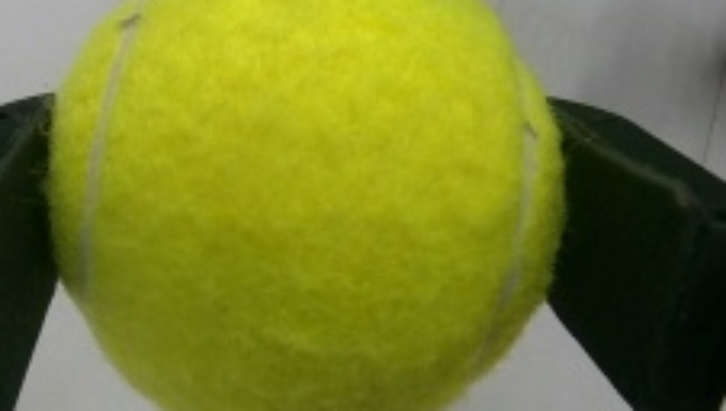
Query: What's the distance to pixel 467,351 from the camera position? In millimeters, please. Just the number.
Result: 71
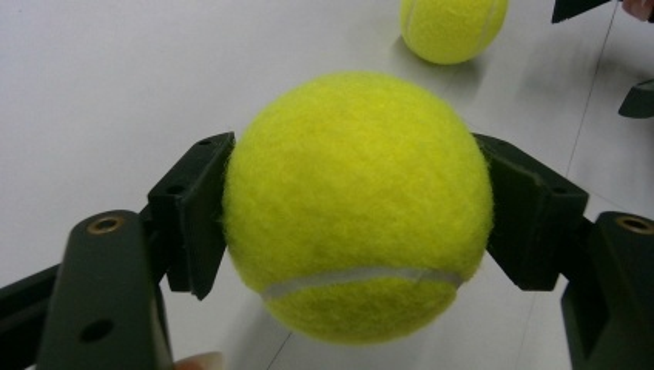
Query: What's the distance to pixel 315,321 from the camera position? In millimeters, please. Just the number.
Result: 60
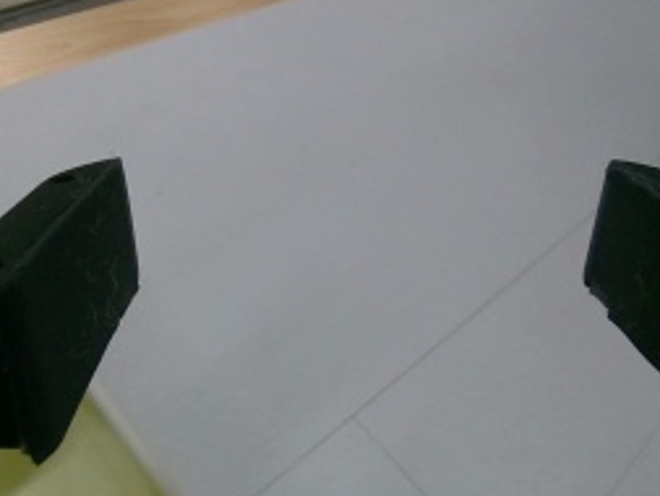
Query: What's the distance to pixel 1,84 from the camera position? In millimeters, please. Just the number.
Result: 394
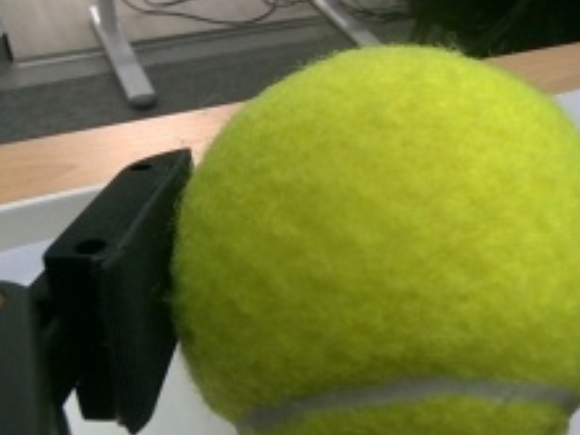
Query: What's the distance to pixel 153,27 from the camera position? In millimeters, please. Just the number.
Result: 1966
